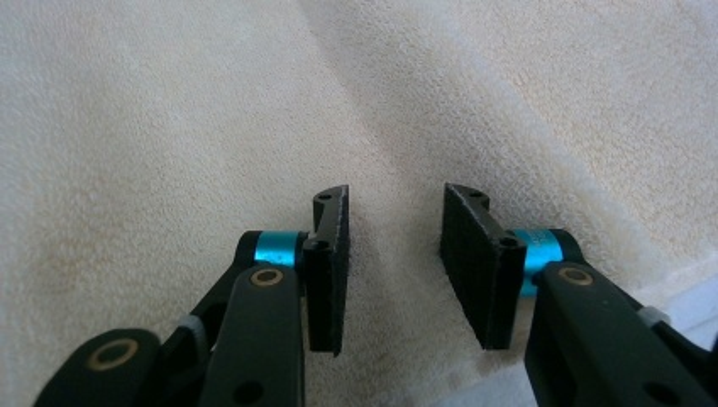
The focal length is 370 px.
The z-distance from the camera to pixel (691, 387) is 5 cm.
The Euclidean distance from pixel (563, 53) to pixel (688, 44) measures 5 cm.
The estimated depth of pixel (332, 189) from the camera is 10 cm.
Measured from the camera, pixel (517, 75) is 15 cm away.
